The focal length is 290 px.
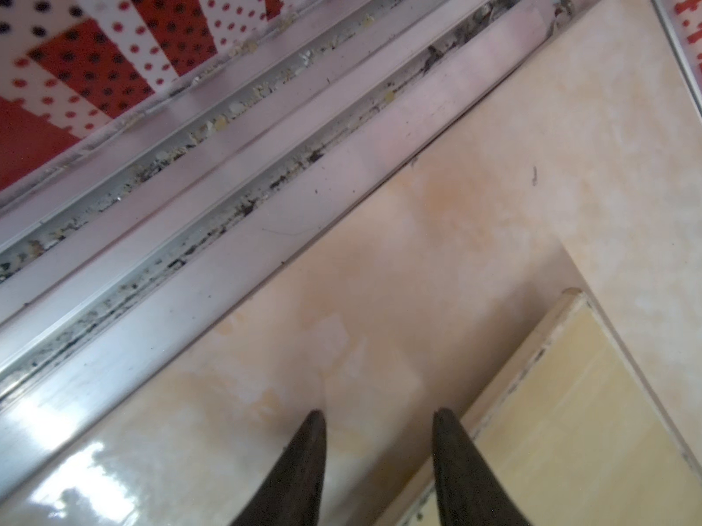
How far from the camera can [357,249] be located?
0.101 m

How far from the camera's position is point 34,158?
0.120m

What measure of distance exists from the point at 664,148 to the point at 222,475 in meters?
0.223

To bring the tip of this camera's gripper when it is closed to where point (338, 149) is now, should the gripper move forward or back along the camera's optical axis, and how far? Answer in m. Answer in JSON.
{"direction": "forward", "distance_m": 0.022}

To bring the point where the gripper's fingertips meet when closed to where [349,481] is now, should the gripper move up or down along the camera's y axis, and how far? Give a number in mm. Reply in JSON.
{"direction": "down", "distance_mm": 20}

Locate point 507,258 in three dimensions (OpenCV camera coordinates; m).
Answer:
(0.063, -0.002, 0.112)

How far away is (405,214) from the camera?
0.104 metres

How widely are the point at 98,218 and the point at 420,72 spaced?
0.469 ft

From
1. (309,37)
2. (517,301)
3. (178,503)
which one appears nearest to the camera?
(178,503)

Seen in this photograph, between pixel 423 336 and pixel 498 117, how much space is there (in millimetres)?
85

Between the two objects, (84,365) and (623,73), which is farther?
(623,73)

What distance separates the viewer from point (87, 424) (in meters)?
0.100

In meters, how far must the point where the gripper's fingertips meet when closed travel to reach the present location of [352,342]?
0.026

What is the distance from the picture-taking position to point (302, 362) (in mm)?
98

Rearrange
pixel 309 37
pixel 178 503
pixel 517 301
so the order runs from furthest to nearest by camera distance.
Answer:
pixel 309 37 → pixel 517 301 → pixel 178 503

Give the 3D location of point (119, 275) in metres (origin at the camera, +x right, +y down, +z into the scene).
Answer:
(-0.076, 0.004, 0.106)

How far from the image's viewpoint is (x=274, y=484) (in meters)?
0.067

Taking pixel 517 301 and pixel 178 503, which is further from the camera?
pixel 517 301

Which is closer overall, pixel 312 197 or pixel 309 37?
pixel 312 197

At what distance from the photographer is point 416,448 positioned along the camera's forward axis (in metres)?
0.106

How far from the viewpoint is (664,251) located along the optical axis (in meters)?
0.129

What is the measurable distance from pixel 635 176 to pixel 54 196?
248 millimetres

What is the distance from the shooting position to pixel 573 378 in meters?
0.103

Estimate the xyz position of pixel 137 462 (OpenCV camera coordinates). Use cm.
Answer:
(-6.0, 5.3, 9.0)

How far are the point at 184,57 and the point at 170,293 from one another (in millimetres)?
90

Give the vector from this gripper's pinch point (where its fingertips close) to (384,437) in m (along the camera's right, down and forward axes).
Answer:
(0.003, 0.008, 0.008)

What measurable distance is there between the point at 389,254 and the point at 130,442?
91 mm
